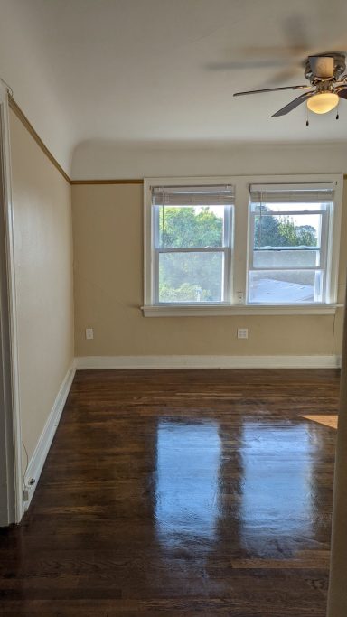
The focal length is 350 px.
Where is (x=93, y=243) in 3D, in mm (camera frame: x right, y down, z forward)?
(-901, -733, 3967)

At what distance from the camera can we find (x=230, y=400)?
3.22 meters

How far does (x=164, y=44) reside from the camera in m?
1.98

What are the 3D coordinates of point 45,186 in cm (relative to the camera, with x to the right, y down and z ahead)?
(-93, -89, 257)

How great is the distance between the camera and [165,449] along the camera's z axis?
2412mm

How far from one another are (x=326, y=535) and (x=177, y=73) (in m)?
2.77

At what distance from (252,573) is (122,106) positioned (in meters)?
3.10

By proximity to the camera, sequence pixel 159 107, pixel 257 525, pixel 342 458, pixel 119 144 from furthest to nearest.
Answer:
1. pixel 119 144
2. pixel 159 107
3. pixel 257 525
4. pixel 342 458

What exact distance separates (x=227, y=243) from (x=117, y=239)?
1242mm

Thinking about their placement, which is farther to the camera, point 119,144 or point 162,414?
point 119,144

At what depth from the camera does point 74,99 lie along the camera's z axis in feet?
8.68

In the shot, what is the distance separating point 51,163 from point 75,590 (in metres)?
2.75

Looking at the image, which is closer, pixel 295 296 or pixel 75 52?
pixel 75 52

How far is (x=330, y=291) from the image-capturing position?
4059mm

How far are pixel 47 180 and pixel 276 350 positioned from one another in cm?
303

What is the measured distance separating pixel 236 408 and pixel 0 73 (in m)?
2.75

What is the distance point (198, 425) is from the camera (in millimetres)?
2754

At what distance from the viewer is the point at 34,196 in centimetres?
223

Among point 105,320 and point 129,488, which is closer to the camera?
point 129,488

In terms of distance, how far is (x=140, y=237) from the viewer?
13.0ft

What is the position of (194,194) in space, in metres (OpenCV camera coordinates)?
(0.23, -1.26, 3.89)

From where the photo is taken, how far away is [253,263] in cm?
405

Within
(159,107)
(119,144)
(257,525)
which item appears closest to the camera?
(257,525)
